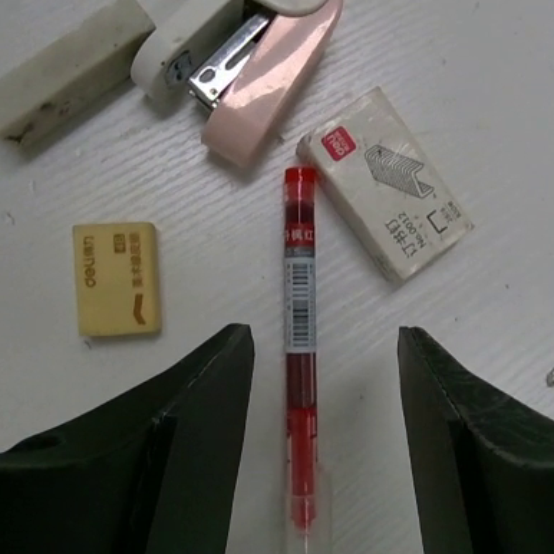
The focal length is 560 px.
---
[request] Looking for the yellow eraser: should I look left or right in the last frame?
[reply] Left.
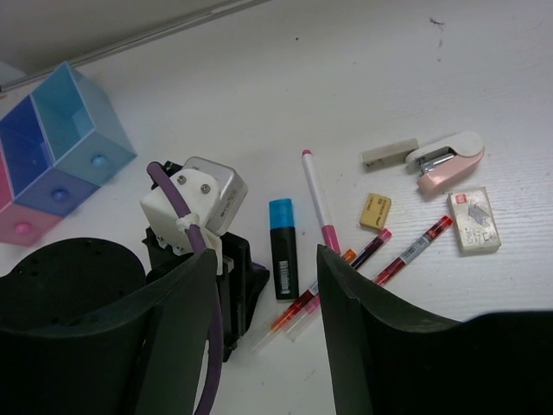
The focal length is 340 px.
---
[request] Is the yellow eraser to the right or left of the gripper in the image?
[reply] Right.
